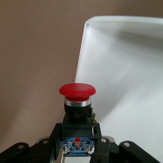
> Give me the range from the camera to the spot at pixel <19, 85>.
338 mm
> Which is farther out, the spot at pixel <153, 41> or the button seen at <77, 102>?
the spot at pixel <153, 41>
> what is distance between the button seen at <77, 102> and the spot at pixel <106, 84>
77 mm
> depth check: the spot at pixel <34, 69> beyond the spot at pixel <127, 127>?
yes
